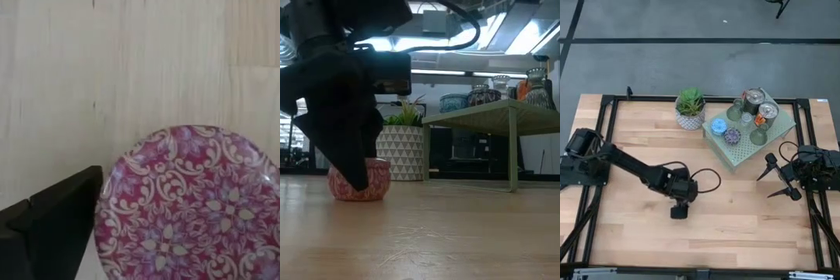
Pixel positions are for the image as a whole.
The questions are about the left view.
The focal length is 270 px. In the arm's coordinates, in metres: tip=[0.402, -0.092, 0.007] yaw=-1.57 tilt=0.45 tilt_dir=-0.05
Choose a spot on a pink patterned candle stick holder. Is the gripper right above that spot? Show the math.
Pink patterned candle stick holder: at (194, 204)
Spot straight below the gripper: (187, 178)
Error right in the image ≈ -0.001 m
Error up in the image ≈ -0.005 m
Image right, in the arm's axes = (cos(yaw), sin(yaw)) = (cos(-1.57), sin(-1.57)) = (0.001, -1.000)
Image up, in the arm's axes = (-sin(yaw), cos(yaw)) = (1.000, 0.001)
Move = error right × image right + error up × image up = -0.001 × (0.001, -1.000) + (-0.005) × (1.000, 0.001) = (-0.005, 0.001) m
New position = tip + move = (0.402, -0.092) + (-0.005, 0.001) = (0.397, -0.091) m
Length of the move = √((-0.005)² + 0.001²) = 0.005 m
Lined up (within 0.02 m)? 0.005 < 0.02, so yes
